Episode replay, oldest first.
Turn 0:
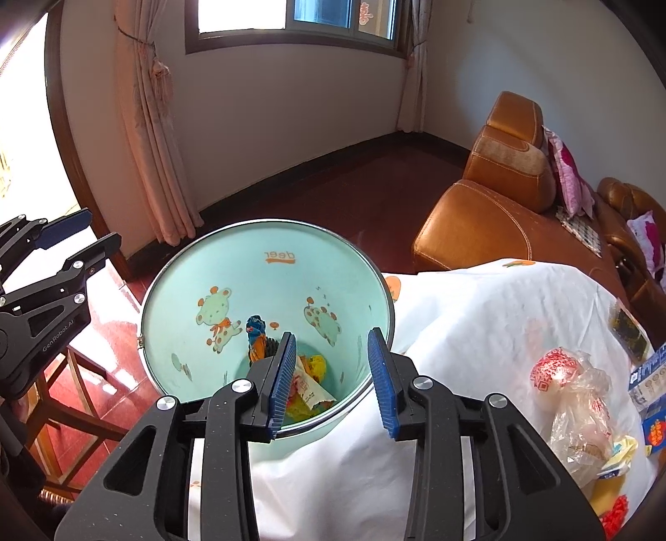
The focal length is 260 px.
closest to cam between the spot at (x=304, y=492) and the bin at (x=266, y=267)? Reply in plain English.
That would be the spot at (x=304, y=492).

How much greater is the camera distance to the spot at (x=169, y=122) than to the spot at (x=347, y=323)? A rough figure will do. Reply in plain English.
I'd say 0.34 meters.

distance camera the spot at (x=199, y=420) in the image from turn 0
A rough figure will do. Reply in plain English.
I'd say 0.07 meters.

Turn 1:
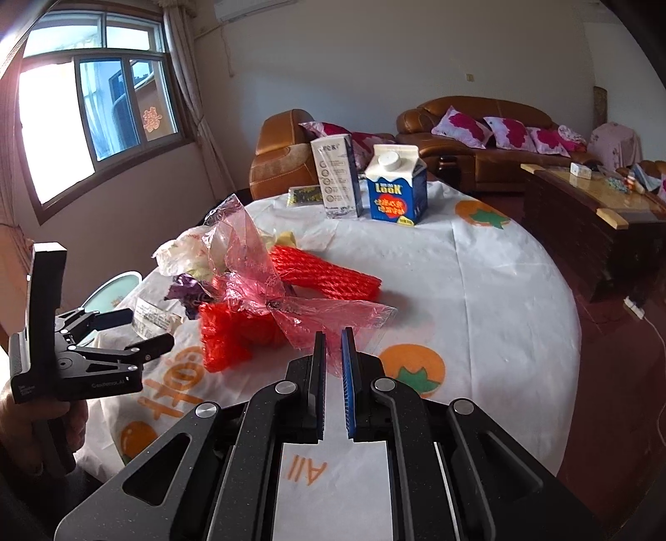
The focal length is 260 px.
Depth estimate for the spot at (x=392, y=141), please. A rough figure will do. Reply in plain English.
2.01 meters, roughly.

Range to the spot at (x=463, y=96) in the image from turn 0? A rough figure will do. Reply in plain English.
The spot at (x=463, y=96) in the image from turn 0 sits about 1.72 meters away.

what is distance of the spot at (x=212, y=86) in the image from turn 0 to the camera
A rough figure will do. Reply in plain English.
It's about 0.77 meters away.

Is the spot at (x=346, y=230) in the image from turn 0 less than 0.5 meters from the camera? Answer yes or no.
No

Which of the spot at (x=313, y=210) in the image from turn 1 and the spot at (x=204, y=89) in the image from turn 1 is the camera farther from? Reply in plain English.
The spot at (x=204, y=89) in the image from turn 1 is farther.

